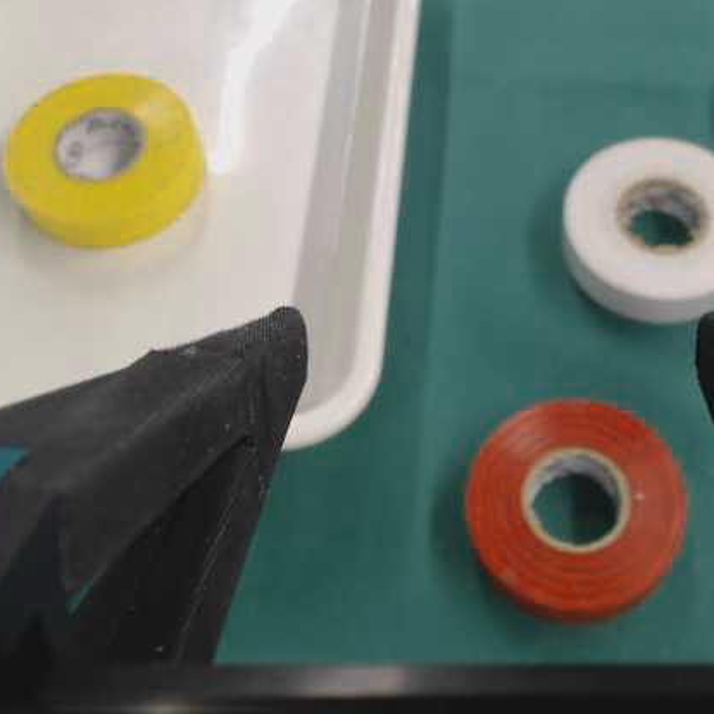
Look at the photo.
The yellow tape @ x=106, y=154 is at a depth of 45.0 centimetres.
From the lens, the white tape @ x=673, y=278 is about 41.1 centimetres away.
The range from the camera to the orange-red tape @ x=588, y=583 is 35.2 centimetres.
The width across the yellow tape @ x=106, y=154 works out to 7.3 centimetres.
